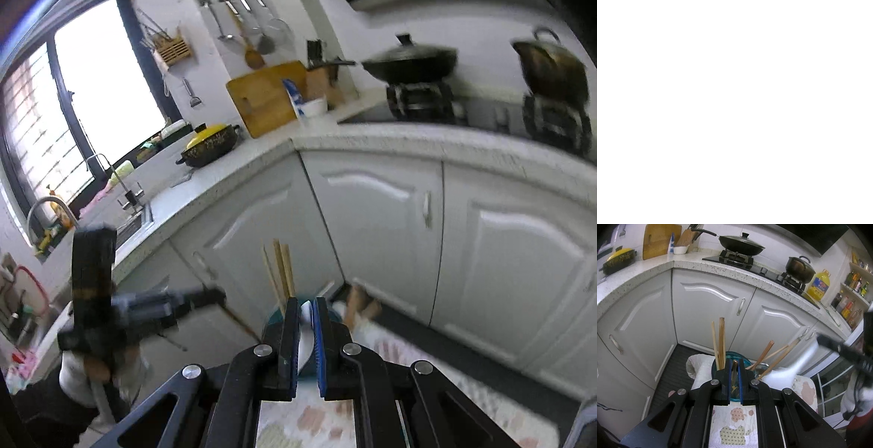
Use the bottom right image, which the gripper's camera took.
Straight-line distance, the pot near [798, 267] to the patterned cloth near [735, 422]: 87.2 cm.
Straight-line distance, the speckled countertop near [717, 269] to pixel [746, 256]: 37.8 cm.
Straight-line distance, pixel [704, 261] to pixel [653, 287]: 26.7 cm.
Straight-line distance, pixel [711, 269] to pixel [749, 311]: 29.5 cm.
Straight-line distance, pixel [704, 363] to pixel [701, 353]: 59.8 cm.
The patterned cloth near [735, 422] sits 25.0 cm from the camera.
